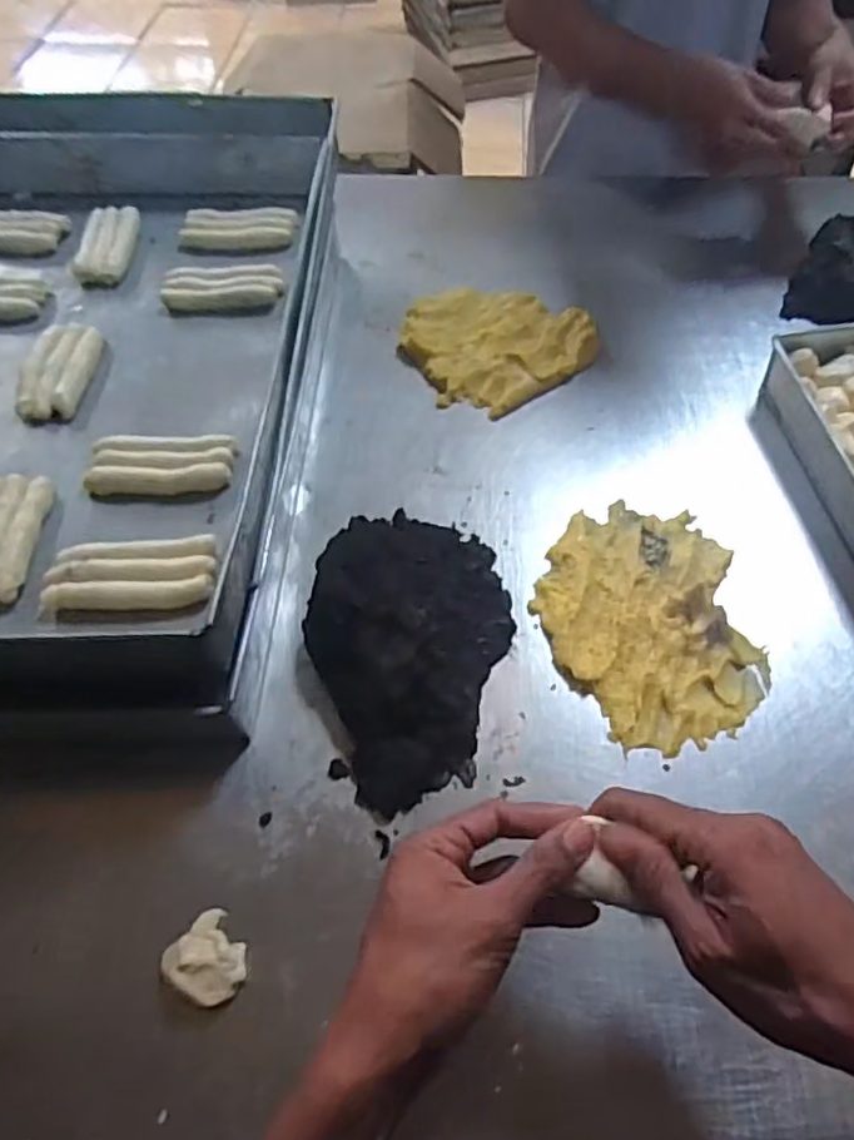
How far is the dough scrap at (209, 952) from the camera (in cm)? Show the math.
Opposite edges: (161, 977), (227, 914)
Real size ≈ 5.2 cm
Size in the image = √((227 - 161)² + (977 - 914)²) = 91 px
Focal length ≈ 750 px
Distance from the camera = focal length × real size / size in the image = 750 × 5.2 / 91 = 42.9 cm
